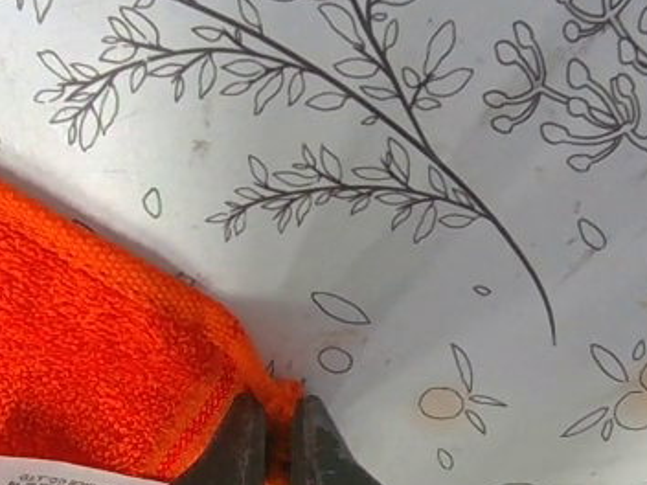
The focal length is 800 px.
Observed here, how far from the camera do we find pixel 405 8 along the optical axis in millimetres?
115

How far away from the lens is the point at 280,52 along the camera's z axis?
11.7cm

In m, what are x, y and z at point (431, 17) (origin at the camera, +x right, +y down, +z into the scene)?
(0.015, -0.031, 0.115)

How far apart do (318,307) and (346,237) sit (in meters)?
0.01

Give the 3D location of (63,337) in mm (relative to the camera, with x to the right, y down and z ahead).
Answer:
(-46, 17, 139)

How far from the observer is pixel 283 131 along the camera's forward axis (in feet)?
0.40

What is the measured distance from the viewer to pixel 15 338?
13.9 centimetres

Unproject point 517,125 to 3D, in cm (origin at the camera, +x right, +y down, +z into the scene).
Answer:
(2.9, -1.7, 12.3)

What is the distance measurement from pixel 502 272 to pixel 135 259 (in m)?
0.06

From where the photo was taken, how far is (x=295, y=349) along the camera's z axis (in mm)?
143

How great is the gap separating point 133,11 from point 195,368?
6.3 cm

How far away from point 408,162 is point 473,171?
0.01 m

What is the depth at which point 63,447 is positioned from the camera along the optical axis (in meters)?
0.15

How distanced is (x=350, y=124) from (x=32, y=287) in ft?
0.20

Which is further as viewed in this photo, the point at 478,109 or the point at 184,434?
the point at 184,434

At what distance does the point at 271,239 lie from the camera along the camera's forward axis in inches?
5.20

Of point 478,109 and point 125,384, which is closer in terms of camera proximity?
point 478,109

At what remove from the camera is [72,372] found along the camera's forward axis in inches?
5.61

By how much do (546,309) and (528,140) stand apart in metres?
0.03

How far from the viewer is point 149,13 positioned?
0.11 metres

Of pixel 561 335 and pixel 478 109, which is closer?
pixel 478 109
